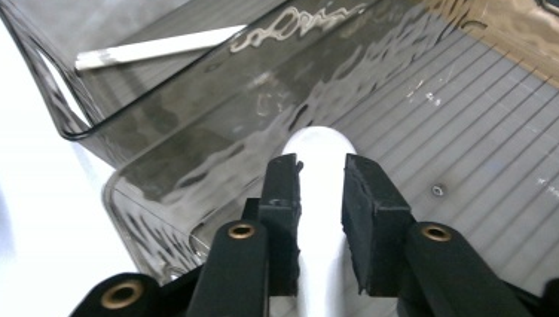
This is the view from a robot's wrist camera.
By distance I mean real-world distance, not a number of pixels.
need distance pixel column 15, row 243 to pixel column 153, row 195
Straight line: 12.5 centimetres.
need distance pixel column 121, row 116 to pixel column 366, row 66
Straight line: 13.5 centimetres.
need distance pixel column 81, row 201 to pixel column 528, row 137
Straight line: 27.8 centimetres.
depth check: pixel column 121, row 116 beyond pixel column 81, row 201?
No
